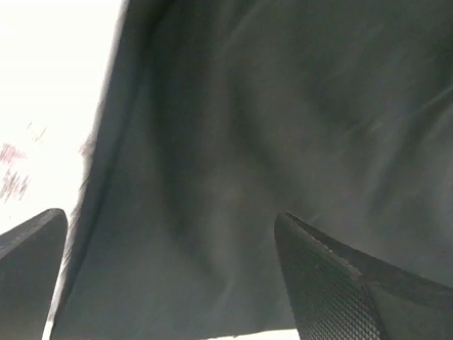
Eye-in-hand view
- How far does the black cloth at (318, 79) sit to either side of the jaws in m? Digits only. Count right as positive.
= +0.066
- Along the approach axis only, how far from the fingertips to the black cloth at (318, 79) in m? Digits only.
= 0.061
